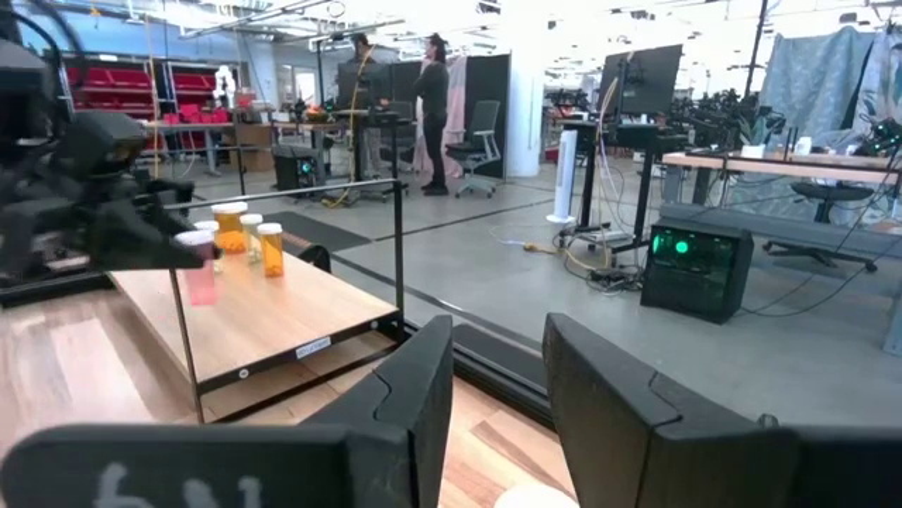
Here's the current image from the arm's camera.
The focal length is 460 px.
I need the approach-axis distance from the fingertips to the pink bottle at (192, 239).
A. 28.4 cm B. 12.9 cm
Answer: A
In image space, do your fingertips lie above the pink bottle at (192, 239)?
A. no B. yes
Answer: A
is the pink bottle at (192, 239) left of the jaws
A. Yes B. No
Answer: A
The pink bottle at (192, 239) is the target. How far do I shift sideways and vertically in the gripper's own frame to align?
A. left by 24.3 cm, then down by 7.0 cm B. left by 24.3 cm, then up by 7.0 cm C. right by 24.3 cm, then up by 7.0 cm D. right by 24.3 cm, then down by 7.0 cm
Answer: A
